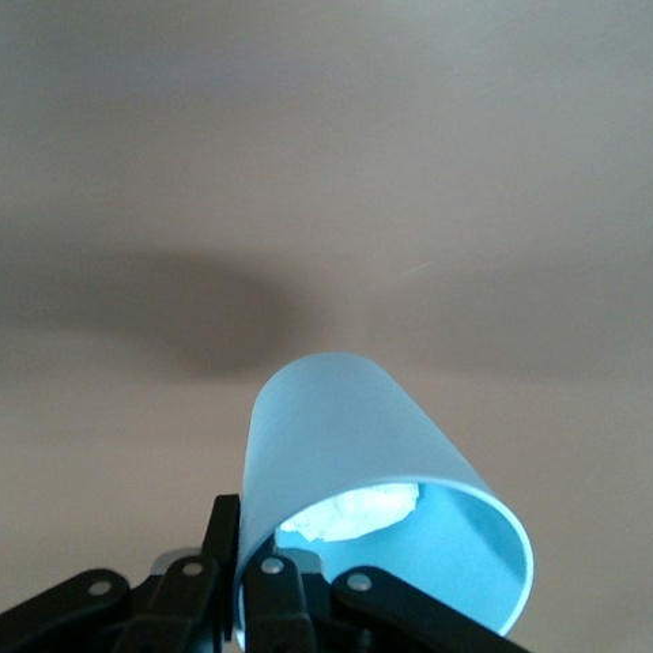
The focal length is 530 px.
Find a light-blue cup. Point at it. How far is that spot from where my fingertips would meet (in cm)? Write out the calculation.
Where the fingertips would meet: pixel (246, 520), depth ≈ 16.4 cm
Light-blue cup: pixel (336, 429), depth ≈ 13.3 cm
Ahead = object depth - fingertip depth = 13.3 - 16.4 = -3.1 cm
Right of the fingertips ≈ 2.5 cm
Down from the fingertips ≈ -3.4 cm
Distance = sqrt(ahead^2 + right^2 + down^2) = sqrt((-3.1)^2 + 2.5^2 + (-3.4)^2) = 5.2 cm
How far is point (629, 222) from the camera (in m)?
0.23
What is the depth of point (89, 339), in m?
0.28
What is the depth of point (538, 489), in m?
0.34
